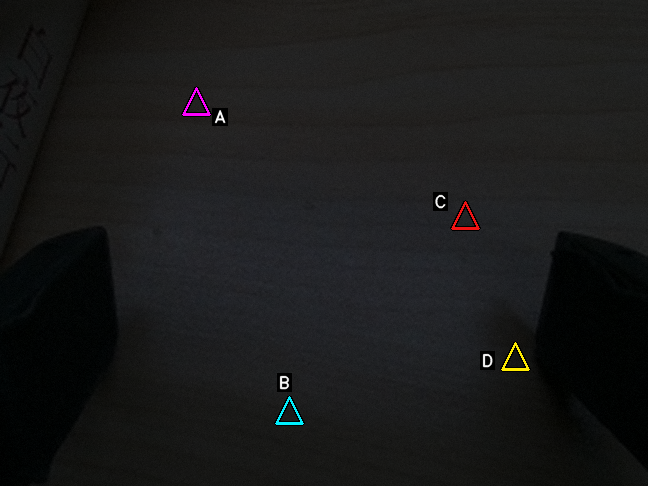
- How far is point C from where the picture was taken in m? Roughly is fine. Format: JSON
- {"value_m": 0.12}
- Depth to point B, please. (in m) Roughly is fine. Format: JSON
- {"value_m": 0.09}
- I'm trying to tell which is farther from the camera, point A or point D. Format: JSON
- {"value": "point A"}
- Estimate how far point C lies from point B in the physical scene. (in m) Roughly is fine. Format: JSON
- {"value_m": 0.06}
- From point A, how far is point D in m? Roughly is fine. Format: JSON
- {"value_m": 0.09}
